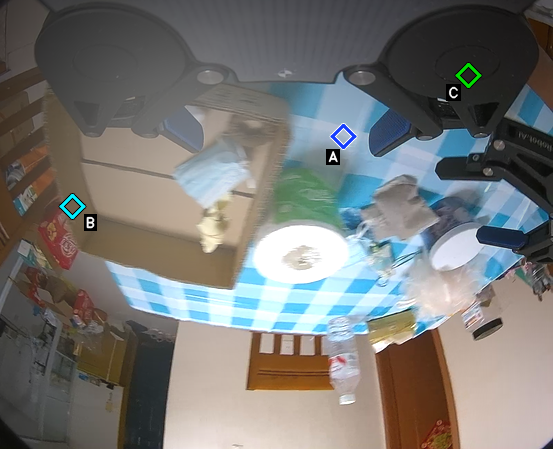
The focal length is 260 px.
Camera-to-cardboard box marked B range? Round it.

10 in

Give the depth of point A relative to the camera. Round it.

11 in

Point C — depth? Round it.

2 in

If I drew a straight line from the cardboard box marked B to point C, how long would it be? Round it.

15 in

